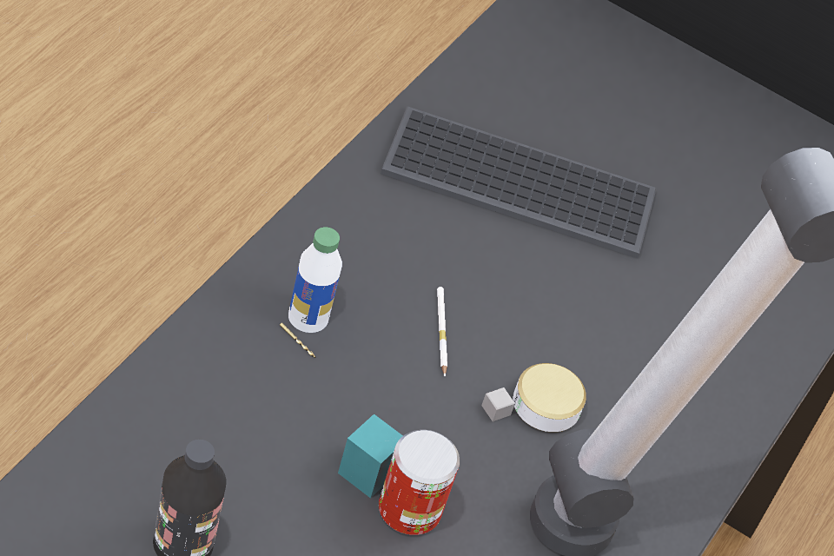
the can at x=419, y=482 distance from viewpoint (cm) = 218
the block at x=369, y=455 z distance from camera (cm) = 223
the keyboard at x=520, y=182 depth (from camera) (cm) = 265
depth reading for the point at x=394, y=85 (cm) = 408
the pencil at x=442, y=329 distance from lens (cm) = 246
depth order the point at x=605, y=138 vs the point at x=654, y=437 - farther = point at x=605, y=138
